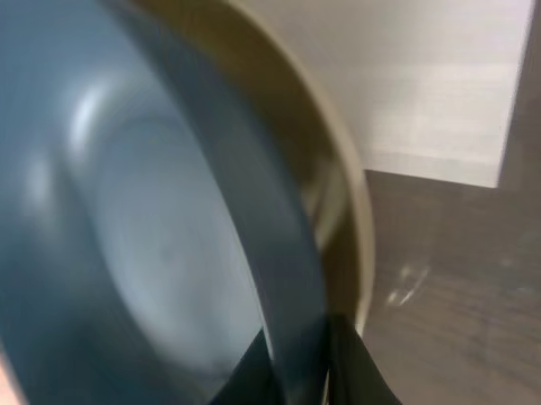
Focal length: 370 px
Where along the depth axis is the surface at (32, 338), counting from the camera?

Approx. 20.0 cm

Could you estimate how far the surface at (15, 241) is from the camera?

Approx. 21.2 cm

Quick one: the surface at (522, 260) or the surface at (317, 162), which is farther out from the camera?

The surface at (317, 162)

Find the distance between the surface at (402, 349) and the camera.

Approx. 16.2 cm

